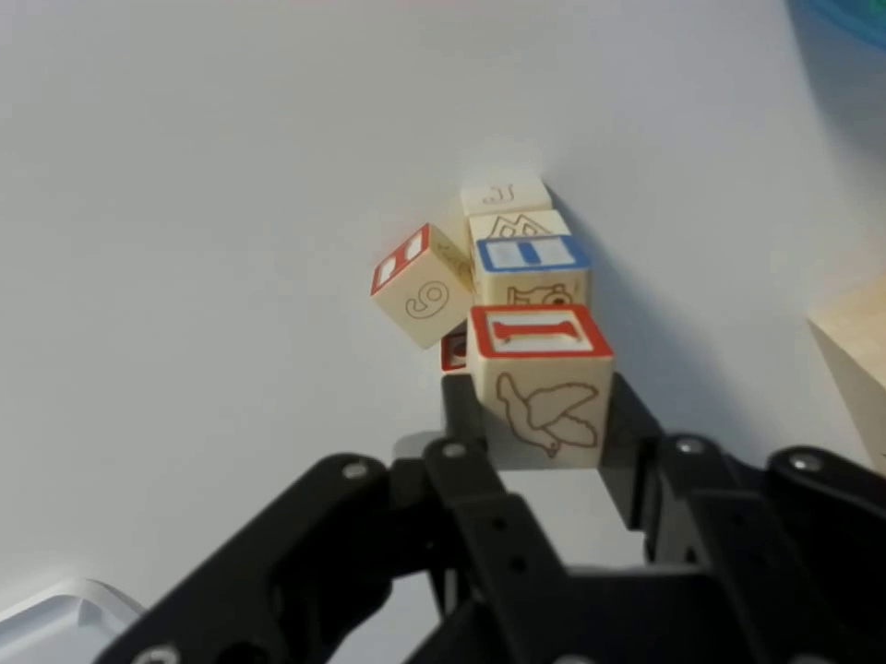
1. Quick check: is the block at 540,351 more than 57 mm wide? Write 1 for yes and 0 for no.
0
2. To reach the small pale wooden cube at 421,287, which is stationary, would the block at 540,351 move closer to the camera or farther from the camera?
farther
